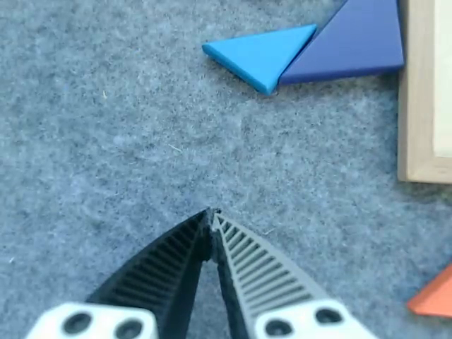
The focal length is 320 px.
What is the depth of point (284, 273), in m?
0.090
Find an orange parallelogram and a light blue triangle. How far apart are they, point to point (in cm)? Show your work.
Orange parallelogram: at (434, 297), depth ≈ 11.3 cm
Light blue triangle: at (265, 53), depth ≈ 12.6 cm
Offset in the image plane ≈ 10.8 cm
Depth offset = 12.6 - 11.3 = 1.3 cm
Total distance = √(offset in the image plane² + depth offset²) = √(10.8² + 1.3²) = 10.9 cm
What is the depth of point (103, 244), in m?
0.138
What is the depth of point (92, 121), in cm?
14.2
